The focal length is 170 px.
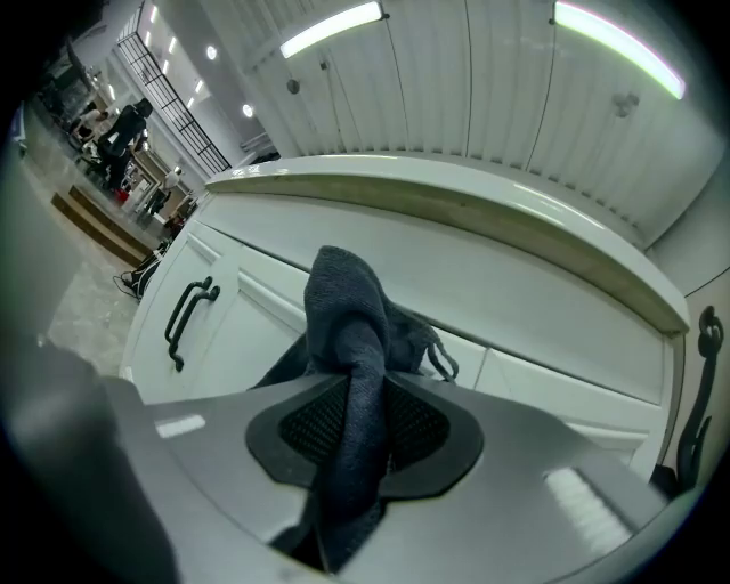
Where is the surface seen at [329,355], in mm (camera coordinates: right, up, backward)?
(-27, -43, -105)

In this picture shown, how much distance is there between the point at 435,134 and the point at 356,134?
1.016 meters

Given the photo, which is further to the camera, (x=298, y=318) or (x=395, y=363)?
(x=298, y=318)

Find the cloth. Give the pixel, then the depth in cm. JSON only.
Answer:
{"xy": [354, 364], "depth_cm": 9.9}

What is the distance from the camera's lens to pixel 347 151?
2.108 meters

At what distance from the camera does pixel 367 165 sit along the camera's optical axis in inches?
5.93

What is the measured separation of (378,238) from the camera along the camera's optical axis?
152 millimetres

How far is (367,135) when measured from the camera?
177.7 centimetres

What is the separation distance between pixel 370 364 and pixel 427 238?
0.112m

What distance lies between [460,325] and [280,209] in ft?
0.813

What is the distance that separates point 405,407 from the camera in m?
0.079

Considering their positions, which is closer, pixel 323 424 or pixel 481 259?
pixel 323 424

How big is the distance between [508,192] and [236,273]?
11.33 inches

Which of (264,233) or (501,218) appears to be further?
(264,233)

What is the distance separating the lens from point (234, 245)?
0.198 meters

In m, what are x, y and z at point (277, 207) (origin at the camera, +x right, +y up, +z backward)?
(-0.130, 0.114, -0.209)

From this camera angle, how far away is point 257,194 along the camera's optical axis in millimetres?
242

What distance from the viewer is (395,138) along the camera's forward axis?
1.703 meters
